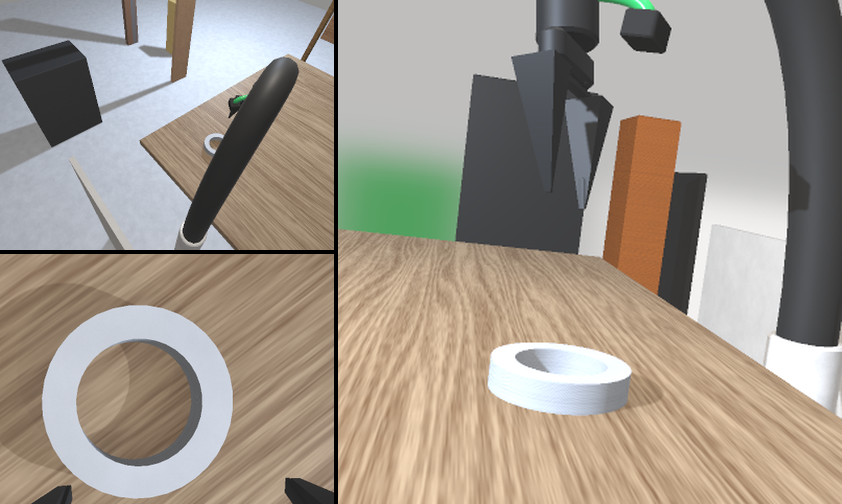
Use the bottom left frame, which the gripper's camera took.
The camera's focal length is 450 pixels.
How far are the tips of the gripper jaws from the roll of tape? ~137 millimeters
